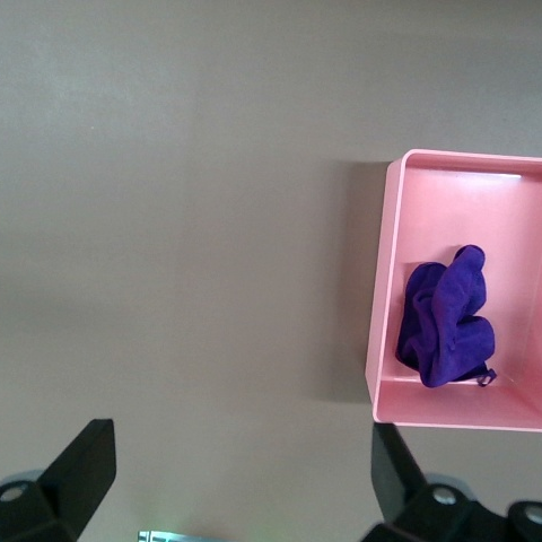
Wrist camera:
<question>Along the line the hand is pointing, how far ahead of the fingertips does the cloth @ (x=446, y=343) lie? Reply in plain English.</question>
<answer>About 35.4 centimeters.</answer>
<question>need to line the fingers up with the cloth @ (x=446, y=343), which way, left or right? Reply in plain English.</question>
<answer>That's right.</answer>
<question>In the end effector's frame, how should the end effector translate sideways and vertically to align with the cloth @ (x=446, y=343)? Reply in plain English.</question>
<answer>Shift 21.8 centimeters right and 6.8 centimeters down.</answer>
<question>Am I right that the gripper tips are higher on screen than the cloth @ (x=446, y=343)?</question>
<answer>No.</answer>
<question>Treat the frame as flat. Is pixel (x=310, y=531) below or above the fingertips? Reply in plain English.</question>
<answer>In the frame, pixel (x=310, y=531) is below the fingertips.</answer>
